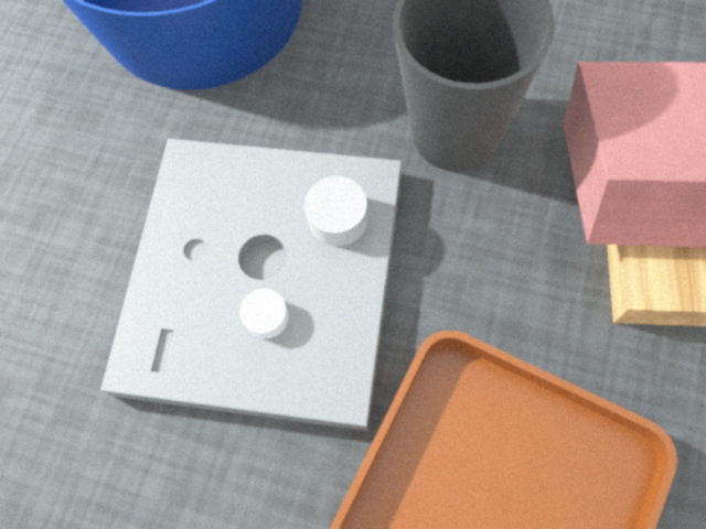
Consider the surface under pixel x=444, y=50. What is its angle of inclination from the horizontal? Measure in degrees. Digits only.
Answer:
83
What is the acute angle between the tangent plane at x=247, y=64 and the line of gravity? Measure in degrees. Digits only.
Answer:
9
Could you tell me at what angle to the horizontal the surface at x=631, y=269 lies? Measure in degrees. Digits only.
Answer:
0
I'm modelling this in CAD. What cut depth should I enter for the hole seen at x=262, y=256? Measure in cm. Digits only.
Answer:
1
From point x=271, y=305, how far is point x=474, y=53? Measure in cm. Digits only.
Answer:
18
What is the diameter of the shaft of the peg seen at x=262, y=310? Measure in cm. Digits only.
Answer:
2
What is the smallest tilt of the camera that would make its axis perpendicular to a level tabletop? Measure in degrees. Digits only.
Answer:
21
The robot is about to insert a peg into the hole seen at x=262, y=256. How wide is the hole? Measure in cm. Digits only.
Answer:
3
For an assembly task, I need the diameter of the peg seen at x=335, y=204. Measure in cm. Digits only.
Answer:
3
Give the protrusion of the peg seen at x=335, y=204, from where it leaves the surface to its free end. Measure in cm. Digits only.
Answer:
2
